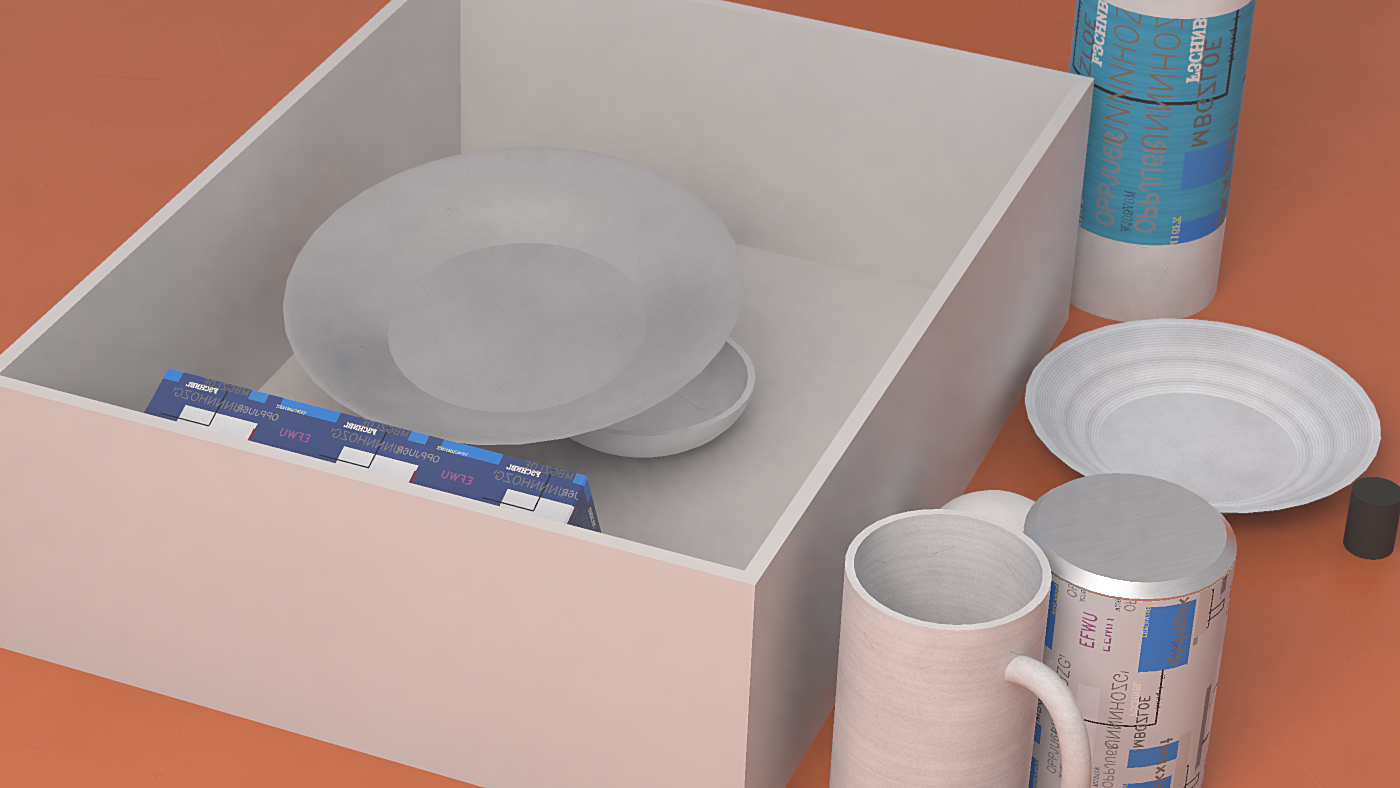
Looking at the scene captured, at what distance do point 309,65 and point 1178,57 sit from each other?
18.45 inches

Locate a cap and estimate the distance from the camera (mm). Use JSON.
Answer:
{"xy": [1372, 518], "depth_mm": 1351}

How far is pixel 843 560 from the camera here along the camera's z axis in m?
1.233

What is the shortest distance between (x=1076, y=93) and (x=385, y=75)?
0.982ft

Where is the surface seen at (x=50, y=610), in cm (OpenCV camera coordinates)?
(-24.1, 8.0, 126.3)

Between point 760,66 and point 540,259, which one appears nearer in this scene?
point 540,259

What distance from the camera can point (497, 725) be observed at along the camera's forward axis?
1206 millimetres

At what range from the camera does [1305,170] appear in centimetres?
163.1

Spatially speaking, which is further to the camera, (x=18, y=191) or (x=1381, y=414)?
(x=18, y=191)

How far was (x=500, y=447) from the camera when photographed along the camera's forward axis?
1403 mm

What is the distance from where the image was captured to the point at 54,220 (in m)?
1.551

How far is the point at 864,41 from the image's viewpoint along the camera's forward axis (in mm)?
1470

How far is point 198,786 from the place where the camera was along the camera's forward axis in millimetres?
1219

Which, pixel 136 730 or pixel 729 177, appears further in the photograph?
pixel 729 177

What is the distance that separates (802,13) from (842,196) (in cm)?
26.3

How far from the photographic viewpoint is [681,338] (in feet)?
4.391

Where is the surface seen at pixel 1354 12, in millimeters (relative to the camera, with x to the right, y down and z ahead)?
(342, -199, 1777)

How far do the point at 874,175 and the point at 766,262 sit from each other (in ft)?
0.225
